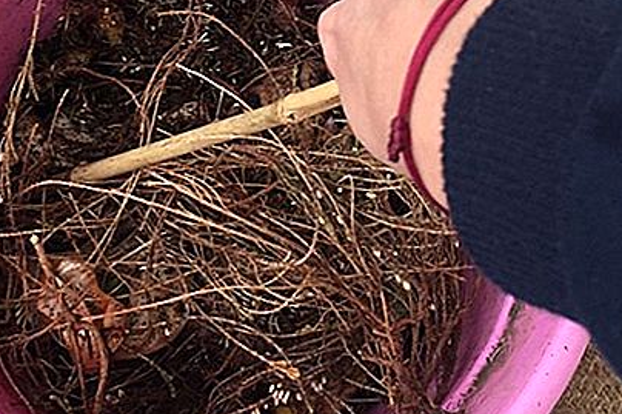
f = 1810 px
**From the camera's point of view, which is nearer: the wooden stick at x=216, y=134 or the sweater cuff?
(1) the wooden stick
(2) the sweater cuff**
2

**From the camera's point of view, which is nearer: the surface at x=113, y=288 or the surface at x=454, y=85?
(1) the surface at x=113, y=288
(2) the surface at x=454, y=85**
2

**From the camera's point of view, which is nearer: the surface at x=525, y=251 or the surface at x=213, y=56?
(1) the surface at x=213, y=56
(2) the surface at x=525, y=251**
2

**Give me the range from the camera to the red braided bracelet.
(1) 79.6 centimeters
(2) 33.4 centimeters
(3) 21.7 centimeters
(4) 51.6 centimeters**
4

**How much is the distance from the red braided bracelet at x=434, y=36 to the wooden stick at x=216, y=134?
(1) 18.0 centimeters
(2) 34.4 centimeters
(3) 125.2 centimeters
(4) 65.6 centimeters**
1

